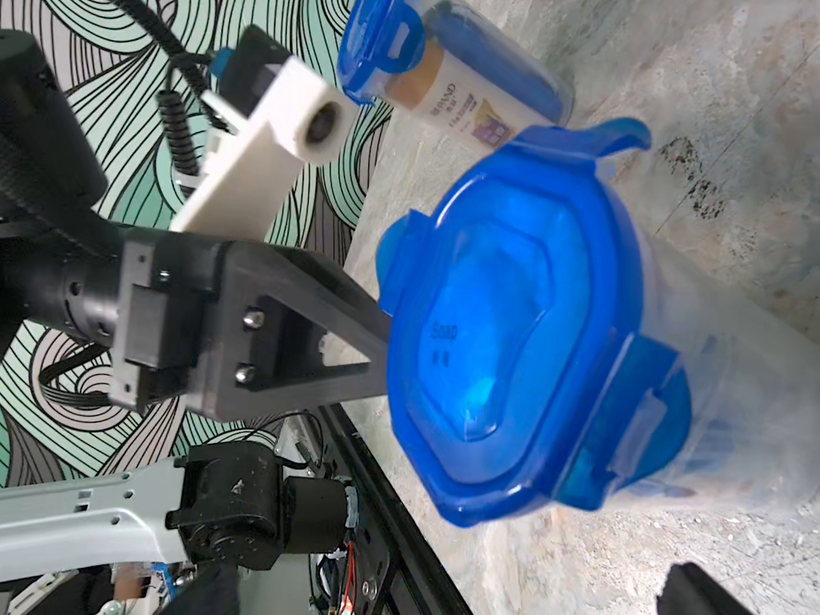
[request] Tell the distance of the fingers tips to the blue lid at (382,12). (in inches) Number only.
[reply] 10.6
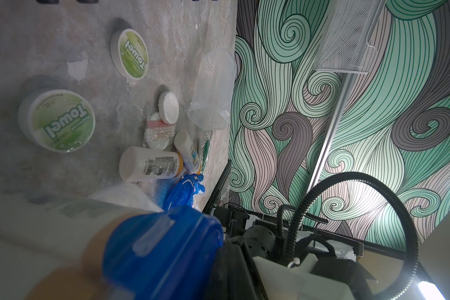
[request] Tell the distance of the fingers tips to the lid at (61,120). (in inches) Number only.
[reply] 5.9
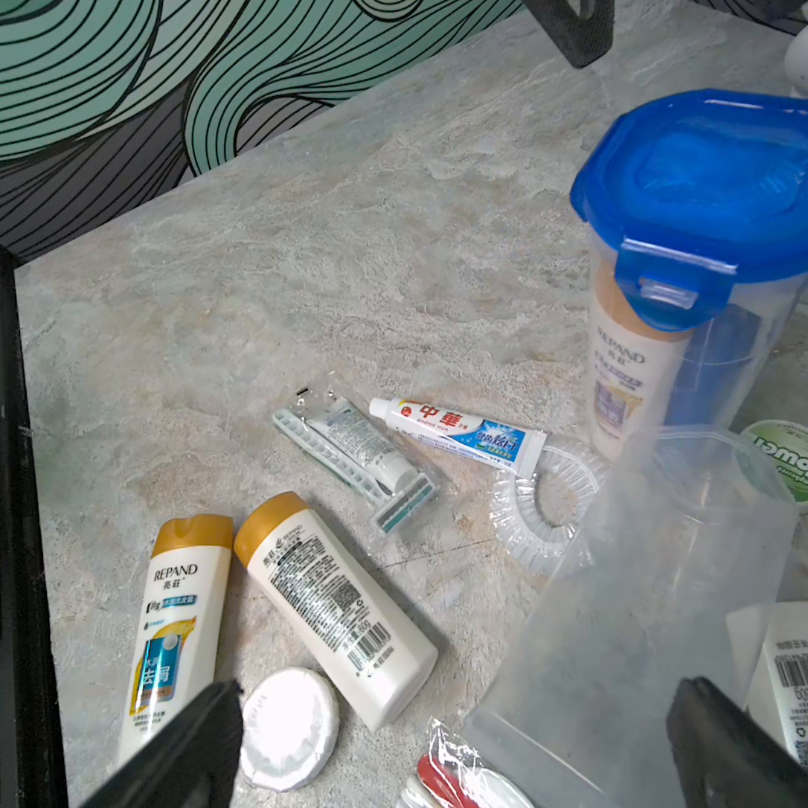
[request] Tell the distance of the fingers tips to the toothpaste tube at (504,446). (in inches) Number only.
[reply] 7.5
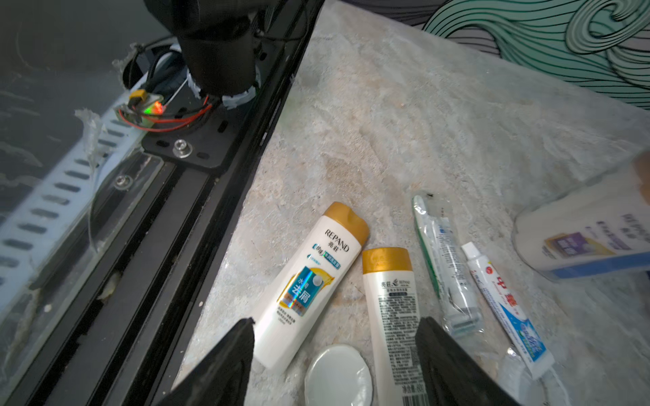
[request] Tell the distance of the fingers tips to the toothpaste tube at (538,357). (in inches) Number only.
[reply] 8.3
